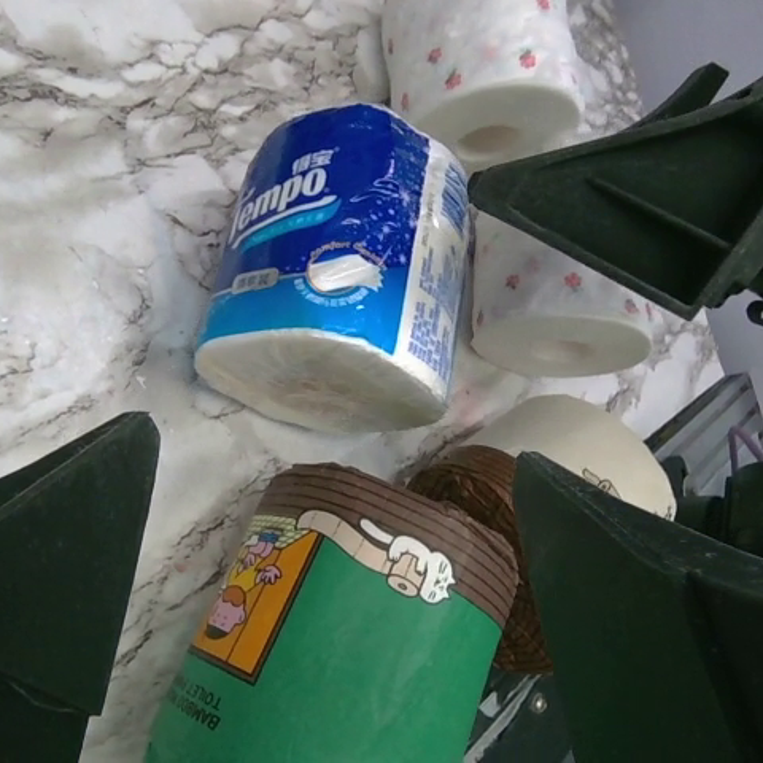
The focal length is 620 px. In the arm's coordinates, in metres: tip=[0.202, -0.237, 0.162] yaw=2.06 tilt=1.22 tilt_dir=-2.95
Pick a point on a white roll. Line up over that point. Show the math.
White roll: pixel (482, 70)
Where the gripper would land: (121, 501)
Gap right in the image: about 0.137 m
Gap up in the image: about 0.224 m
Image right, in the arm's axes = (cos(yaw), sin(yaw)) = (cos(2.06), sin(2.06)) = (-0.470, 0.883)
Image up, in the arm's axes = (-sin(yaw), cos(yaw)) = (-0.883, -0.470)
Move = gap right * image right + gap up * image up = 0.137 * (-0.470, 0.883) + 0.224 * (-0.883, -0.470) = (-0.262, 0.016) m
Goal = tip + move = (0.202, -0.237) + (-0.262, 0.016) = (-0.060, -0.221) m
Length of the move = sqrt((-0.262)^2 + 0.016^2) = 0.262 m
Lined up before moving (within 0.02 m)? 0.262 >= 0.02, so no
